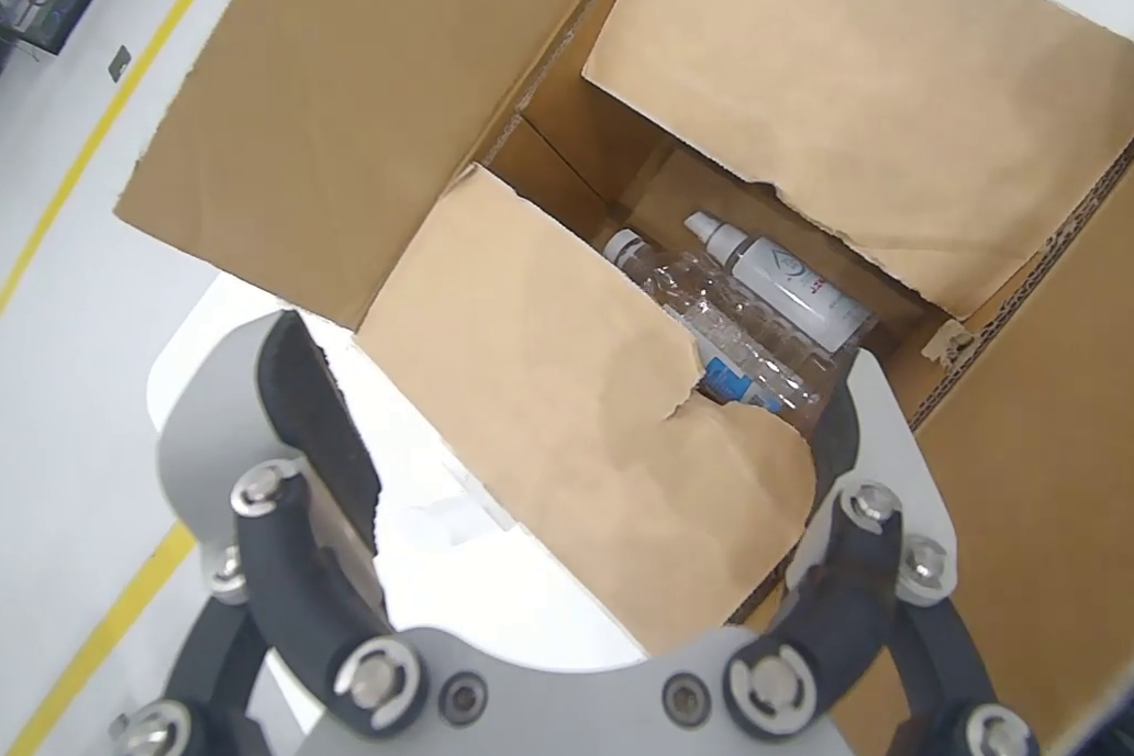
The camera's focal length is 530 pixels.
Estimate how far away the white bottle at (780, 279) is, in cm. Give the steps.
Real span ≈ 13.6 cm
Edges: (693, 214), (856, 336)
Span in pixels = √((856 - 693)² + (336 - 214)²) = 204 px
Depth = focal length · real span / span in pixels = 530 · 13.6 / 204 = 35.3 cm
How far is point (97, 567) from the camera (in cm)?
151.9
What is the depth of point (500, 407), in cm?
25.7
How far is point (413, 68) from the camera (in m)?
0.252
